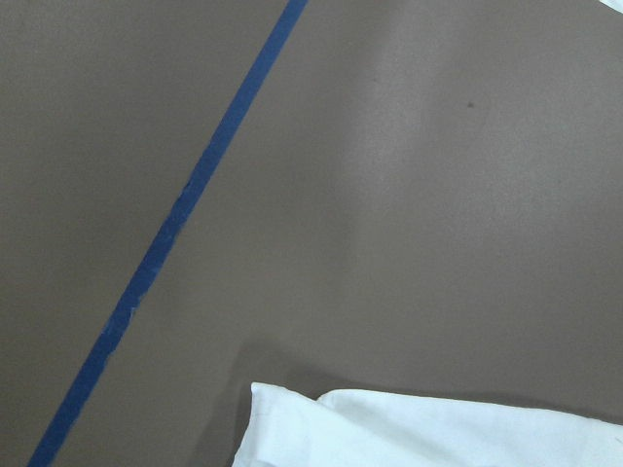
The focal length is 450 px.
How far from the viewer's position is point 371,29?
270 mm

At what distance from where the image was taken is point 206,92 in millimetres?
248

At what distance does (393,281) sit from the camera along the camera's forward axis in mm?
244

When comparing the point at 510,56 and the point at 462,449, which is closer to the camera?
the point at 462,449

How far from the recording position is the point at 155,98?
0.243 meters

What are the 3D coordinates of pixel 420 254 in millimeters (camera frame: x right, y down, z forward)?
(60, 10, 249)

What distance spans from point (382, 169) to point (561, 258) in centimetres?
11.7

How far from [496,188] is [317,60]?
0.420 feet

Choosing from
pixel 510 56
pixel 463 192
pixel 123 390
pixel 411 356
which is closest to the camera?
pixel 123 390

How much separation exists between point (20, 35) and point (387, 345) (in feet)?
0.832

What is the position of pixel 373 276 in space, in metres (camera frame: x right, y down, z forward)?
(0.033, 0.022, 0.243)

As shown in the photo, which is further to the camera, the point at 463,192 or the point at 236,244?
the point at 463,192

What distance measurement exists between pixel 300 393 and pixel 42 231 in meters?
0.151

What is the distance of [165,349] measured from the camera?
222mm

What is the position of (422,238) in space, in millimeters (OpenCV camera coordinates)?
(62, 1, 251)

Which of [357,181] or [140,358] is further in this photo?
[357,181]

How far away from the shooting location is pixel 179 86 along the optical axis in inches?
9.68

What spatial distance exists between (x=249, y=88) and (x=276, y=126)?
27 millimetres

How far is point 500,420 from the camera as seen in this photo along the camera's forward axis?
241 mm

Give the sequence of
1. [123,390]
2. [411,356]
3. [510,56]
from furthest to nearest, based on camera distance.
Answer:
[510,56], [411,356], [123,390]

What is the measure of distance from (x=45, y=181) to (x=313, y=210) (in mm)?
137

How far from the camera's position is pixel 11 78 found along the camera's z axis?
233 millimetres

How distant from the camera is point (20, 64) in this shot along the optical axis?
23.5 cm
